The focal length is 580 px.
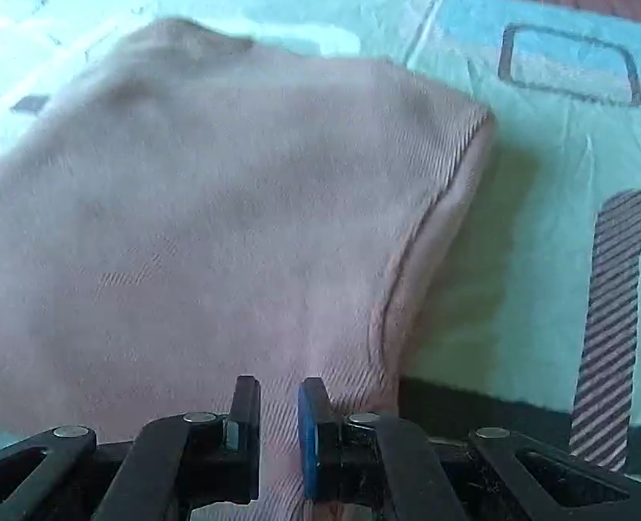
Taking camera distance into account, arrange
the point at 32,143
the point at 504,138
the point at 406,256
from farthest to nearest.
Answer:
the point at 504,138, the point at 32,143, the point at 406,256

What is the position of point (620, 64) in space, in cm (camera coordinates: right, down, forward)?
(23.1, -14.7, 38.7)

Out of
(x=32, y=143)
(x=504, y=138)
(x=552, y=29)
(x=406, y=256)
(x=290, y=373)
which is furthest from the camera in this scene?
(x=552, y=29)

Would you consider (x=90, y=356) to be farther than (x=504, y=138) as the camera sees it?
No

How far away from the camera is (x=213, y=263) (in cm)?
23.2

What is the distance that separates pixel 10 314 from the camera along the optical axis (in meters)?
0.216

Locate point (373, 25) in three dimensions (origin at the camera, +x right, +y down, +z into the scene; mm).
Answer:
(43, -183, 431)

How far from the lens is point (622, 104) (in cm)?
34.8

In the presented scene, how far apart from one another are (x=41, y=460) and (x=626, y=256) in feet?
0.868

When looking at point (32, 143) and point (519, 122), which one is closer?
point (32, 143)

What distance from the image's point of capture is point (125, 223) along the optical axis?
0.242 m

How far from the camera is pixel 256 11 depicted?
0.464m

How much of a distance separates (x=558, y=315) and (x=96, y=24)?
460 mm

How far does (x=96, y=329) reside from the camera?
213 millimetres

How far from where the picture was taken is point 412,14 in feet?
1.464

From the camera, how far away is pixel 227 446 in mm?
96

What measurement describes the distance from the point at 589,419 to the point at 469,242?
103 mm

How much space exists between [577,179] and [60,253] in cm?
26.3

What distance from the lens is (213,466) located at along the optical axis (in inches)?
3.57

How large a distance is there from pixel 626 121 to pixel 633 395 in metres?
0.205

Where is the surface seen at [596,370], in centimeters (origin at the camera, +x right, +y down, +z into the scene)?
(11.3, 4.5, 21.7)

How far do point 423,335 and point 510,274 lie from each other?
0.178 ft

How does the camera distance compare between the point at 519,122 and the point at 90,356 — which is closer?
the point at 90,356
